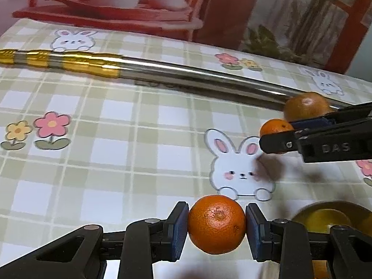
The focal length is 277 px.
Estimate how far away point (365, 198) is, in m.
0.298
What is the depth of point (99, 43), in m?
0.359
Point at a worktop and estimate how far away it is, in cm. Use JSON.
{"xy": [92, 152], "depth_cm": 23.4}
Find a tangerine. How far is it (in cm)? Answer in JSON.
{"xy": [217, 229], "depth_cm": 12.4}
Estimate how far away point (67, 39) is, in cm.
34.7
